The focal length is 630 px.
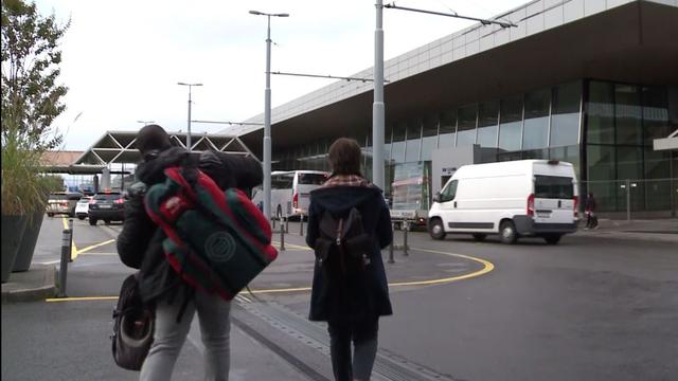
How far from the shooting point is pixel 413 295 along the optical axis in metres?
8.95

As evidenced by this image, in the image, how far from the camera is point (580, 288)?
31.4 feet

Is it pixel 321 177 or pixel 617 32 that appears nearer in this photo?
pixel 617 32

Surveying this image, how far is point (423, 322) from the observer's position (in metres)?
7.13

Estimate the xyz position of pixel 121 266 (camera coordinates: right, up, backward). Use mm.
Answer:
(-4176, -1453, -12070)

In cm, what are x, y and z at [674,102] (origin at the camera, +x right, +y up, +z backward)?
(1673, 441, -3139)

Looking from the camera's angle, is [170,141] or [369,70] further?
[369,70]

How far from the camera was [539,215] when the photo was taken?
1783 centimetres

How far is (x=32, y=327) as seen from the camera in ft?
21.0

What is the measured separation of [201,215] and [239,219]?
0.68 feet

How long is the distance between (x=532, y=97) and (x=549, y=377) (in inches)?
1091

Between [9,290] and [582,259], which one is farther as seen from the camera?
[582,259]

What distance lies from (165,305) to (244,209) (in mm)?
635

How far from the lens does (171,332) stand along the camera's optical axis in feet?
10.7

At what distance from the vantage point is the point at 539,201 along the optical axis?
699 inches

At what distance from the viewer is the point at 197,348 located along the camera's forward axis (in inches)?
231

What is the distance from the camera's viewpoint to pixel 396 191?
28.8m

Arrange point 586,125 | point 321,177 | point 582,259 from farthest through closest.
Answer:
point 321,177 → point 586,125 → point 582,259

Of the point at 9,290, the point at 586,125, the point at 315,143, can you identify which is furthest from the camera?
the point at 315,143

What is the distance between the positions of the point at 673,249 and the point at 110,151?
51493 mm

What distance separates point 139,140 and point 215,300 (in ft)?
3.19

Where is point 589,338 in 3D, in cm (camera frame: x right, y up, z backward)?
(251, -148, -630)

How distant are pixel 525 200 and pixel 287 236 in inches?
333
